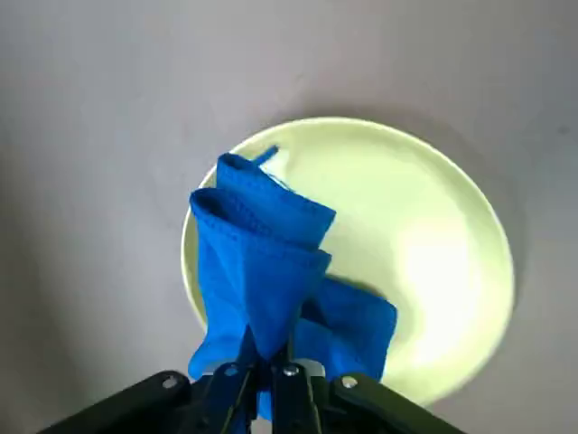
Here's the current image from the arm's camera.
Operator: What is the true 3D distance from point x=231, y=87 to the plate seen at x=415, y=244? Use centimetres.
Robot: About 13.1 centimetres
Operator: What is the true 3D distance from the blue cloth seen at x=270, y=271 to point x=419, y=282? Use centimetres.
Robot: About 10.2 centimetres
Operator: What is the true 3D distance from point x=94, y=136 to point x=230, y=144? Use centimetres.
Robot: About 9.5 centimetres
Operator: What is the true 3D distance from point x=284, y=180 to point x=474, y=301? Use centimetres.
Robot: About 12.3 centimetres
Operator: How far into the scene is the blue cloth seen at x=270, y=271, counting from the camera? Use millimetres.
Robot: About 133 millimetres
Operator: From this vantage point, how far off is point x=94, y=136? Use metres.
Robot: About 0.224 metres
